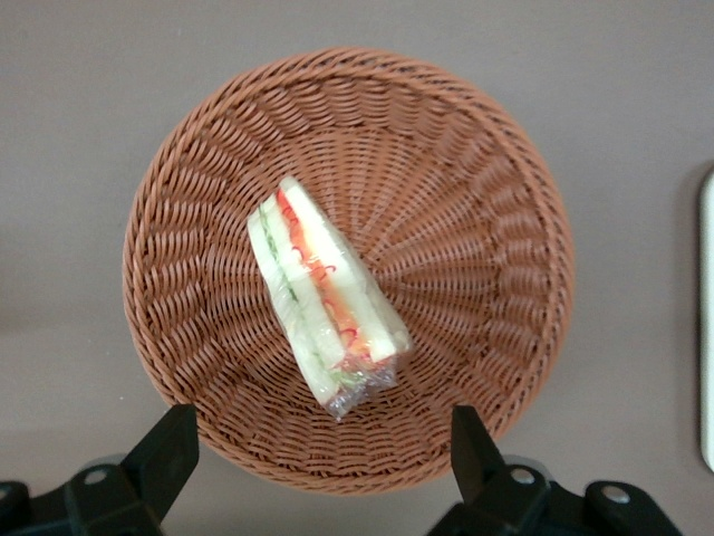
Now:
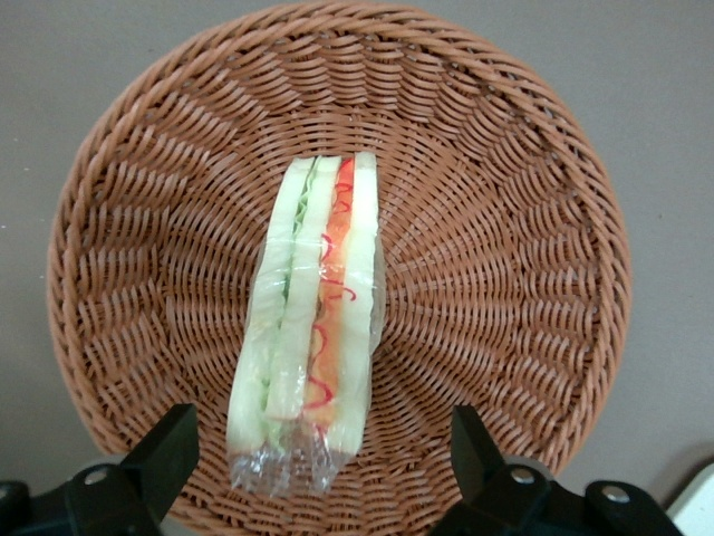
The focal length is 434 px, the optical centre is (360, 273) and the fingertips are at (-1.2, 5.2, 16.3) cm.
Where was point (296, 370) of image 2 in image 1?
[326, 333]
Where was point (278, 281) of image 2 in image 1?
[284, 294]
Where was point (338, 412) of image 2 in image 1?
[366, 336]
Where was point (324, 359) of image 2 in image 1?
[339, 315]
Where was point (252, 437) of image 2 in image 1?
[329, 386]
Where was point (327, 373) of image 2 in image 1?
[346, 321]
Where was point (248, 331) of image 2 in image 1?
[286, 333]
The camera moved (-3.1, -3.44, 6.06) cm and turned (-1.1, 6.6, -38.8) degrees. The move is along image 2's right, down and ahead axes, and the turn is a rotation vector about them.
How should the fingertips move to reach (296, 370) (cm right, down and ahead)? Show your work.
In image 1: (326, 333)
Lens distortion: small
Corrected for the turn = (326, 333) rotated by (1.1, -6.6, 38.8) degrees = (251, 275)
Parallax in y = 275 - 370 = -95 px
Pixels from centre = 275 - 273 = 2 px
Depth = (focal length * move down - pixels from centre * move ahead) / parallax = (434 * (-3.44) - 2 * 6.06) / (-95) = (-1492.96 - 12.12) / (-95) = -1505.08 / (-95) = 15.8 cm
Right of the camera = (x - centre x) * depth / focal length = (296 - 360) * 15.8 / 434 = -2.3 cm
Down from the camera = (y - centre y) * depth / focal length = (370 - 273) * 15.8 / 434 = 3.5 cm
From the fingertips = (right, down, depth) - fingertips = (-2.3, 3.5, 15.8) - (-1.2, 5.2, 16.3) = (-1.1, -1.7, -0.5) cm
Between the fingers? maybe
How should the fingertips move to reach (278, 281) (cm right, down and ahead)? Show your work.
In image 1: (284, 294)
Lens distortion: small
Corrected for the turn = (284, 294) rotated by (1.1, -6.6, 38.8) degrees = (241, 216)
Parallax in y = 216 - 281 = -65 px
Pixels from centre = 216 - 273 = -57 px
Depth = (focal length * move down - pixels from centre * move ahead) / parallax = (434 * (-3.44) - (-57) * 6.06) / (-65) = (-1492.96 - (-345.42)) / (-65) = -1147.54 / (-65) = 17.7 cm
Right of the camera = (x - centre x) * depth / focal length = (278 - 360) * 17.7 / 434 = -3.3 cm
Down from the camera = (y - centre y) * depth / focal length = (281 - 273) * 17.7 / 434 = 0.3 cm
From the fingertips = (right, down, depth) - fingertips = (-3.3, 0.3, 17.7) - (-1.2, 5.2, 16.3) = (-2.1, -4.9, 1.4) cm
Between the fingers? no
